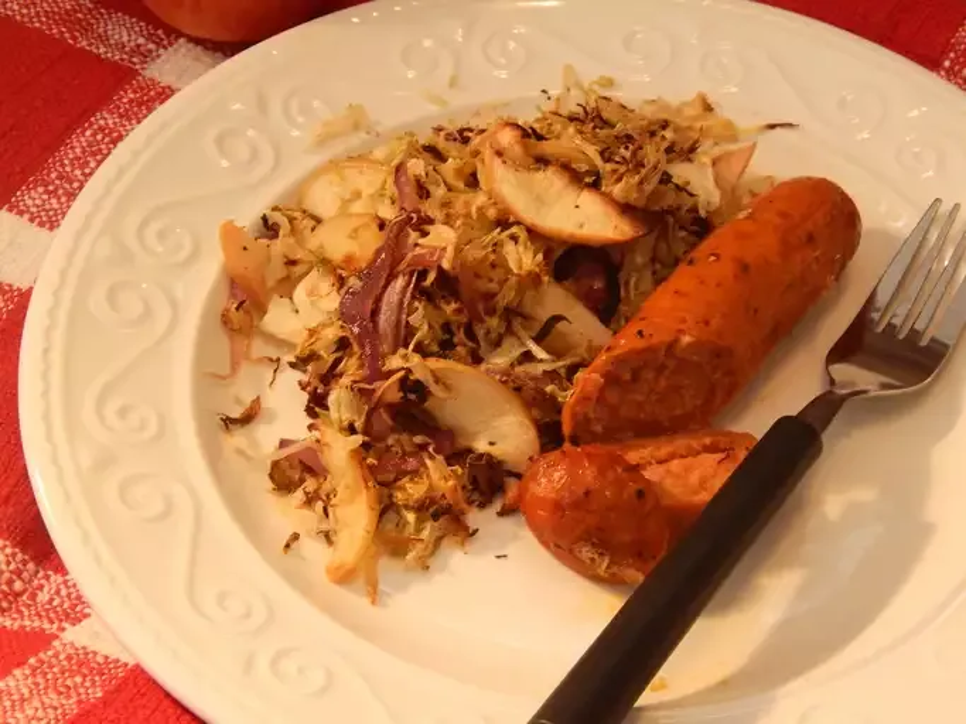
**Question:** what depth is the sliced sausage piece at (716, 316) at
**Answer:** 42.2 cm

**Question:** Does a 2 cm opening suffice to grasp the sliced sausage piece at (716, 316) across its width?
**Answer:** no

